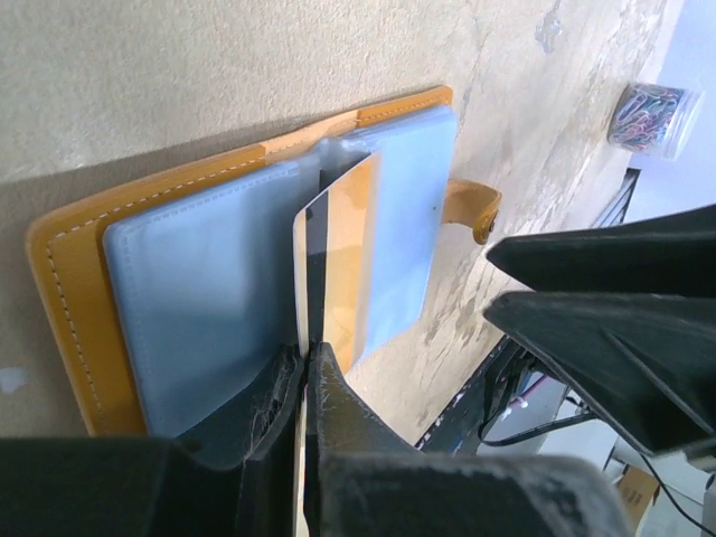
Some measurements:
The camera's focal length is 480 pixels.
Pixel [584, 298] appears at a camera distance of 159 mm.
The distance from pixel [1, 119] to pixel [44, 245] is 23 mm.
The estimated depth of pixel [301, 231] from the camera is 132 mm.
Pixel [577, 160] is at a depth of 392 mm.
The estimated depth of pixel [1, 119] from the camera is 78 mm.
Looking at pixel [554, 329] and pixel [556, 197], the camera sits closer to pixel [554, 329].
